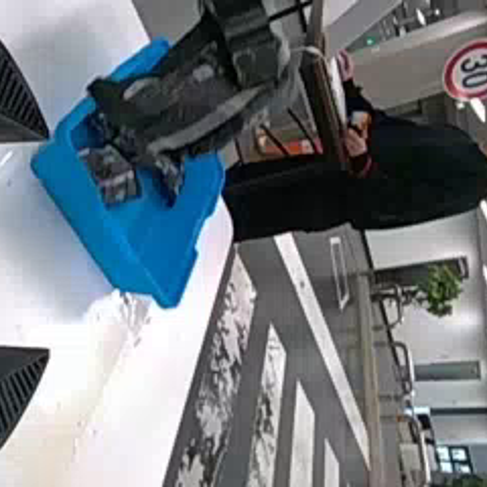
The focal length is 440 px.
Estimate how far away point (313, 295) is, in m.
4.890
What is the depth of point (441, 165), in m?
1.404
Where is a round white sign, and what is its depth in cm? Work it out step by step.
Position in the image: (479, 67)
Opposite edges: (476, 39), (476, 98)
Size in pixels = 98 - 39 = 59 px
Actual size: about 39.8 cm
Distance from the camera = focal length * actual size / size in pixels = 440 * 39.8 / 59 = 296.8 cm
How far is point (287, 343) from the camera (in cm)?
368.9
